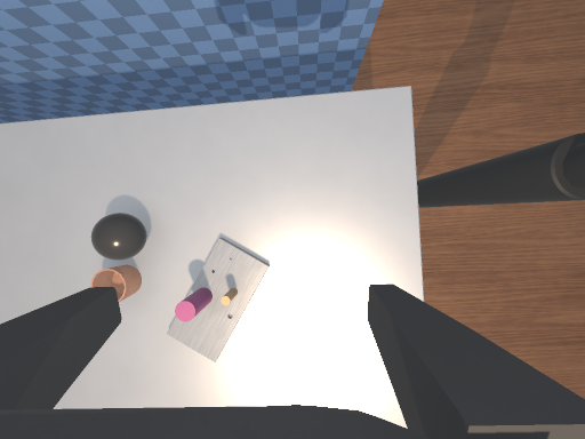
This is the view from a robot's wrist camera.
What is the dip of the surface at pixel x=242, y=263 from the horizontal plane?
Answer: 0°
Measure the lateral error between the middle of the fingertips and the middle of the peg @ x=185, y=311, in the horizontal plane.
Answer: 6.2 in
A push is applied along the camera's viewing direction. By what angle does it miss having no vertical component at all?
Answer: 87°
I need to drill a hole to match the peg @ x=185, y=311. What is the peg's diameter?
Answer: 1.0 in
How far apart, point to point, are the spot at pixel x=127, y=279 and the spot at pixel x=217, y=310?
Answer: 5.2 in
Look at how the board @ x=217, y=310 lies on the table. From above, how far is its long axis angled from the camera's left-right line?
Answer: 61°
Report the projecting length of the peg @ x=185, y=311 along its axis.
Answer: 2.5 in
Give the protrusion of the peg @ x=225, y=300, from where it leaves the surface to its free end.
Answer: 1.6 in
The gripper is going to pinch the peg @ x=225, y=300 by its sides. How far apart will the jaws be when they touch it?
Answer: 0.5 in
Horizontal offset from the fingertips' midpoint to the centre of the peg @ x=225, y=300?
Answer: 4.7 in
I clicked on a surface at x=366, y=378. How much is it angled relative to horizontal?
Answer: 0°
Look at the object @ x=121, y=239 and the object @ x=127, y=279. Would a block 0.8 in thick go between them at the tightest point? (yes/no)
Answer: no
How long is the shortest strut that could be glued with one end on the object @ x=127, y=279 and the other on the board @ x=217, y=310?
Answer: 2.8 in
